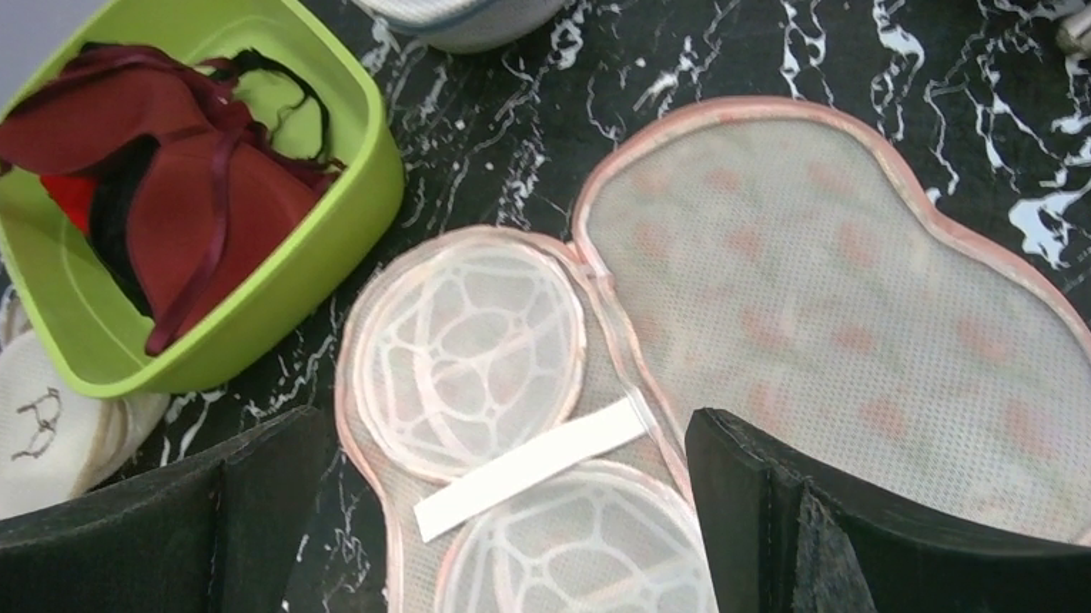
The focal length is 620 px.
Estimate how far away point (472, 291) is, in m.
0.391
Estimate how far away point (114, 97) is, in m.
0.453
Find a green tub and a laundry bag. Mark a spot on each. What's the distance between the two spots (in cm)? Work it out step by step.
Green tub: at (90, 327), depth ≈ 43.7 cm
Laundry bag: at (766, 288), depth ≈ 34.2 cm
Gap in the image plane ≈ 44.6 cm
Depth gap = 43.7 - 34.2 = 9.5 cm
Straight-line distance = √(gap in the image plane² + depth gap²) = √(44.6² + 9.5²) = 45.6 cm
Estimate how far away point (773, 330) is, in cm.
33.5
